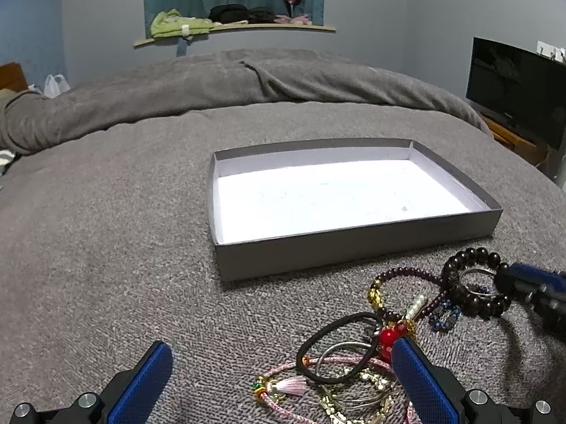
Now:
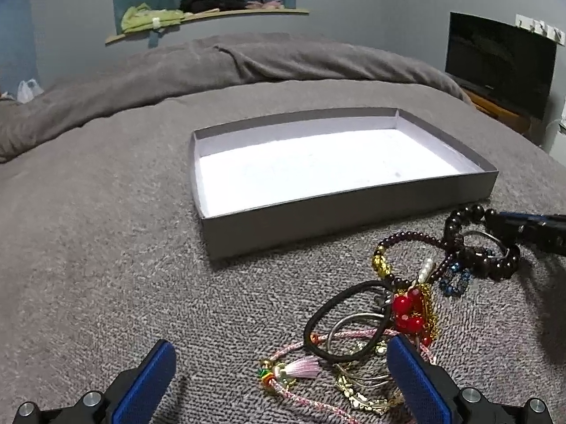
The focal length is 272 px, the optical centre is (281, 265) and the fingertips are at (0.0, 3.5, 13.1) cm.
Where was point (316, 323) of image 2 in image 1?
[309, 347]
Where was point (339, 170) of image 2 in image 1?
[349, 201]
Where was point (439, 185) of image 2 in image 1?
[443, 223]
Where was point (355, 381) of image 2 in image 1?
[337, 402]
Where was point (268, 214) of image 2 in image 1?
[277, 244]
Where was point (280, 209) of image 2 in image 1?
[289, 241]
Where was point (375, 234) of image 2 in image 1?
[374, 268]
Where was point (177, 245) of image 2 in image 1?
[192, 262]
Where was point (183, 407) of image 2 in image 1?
[185, 409]
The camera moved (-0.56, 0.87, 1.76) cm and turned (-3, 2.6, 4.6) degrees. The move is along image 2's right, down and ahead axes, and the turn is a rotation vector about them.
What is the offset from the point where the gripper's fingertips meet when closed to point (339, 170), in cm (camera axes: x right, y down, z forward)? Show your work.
Same point in image 1: (349, 201)
Lens distortion: too large to triangulate
Depth by eye ≈ 26.2 cm
Right of the camera ≈ 5.9 cm
Down from the camera ≈ -9.7 cm
Offset = (right, down, depth) - fingertips = (5.9, -9.7, 26.2) - (0.0, 3.5, 13.1) = (5.9, -13.2, 13.1) cm
Between the fingers? no
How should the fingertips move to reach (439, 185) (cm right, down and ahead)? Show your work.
Same point in image 1: (443, 223)
Lens distortion: too large to triangulate
Depth by eye ≈ 18.9 cm
Right of the camera ≈ 12.9 cm
Down from the camera ≈ -6.6 cm
Offset = (right, down, depth) - fingertips = (12.9, -6.6, 18.9) - (0.0, 3.5, 13.1) = (12.9, -10.1, 5.8) cm
Between the fingers? no
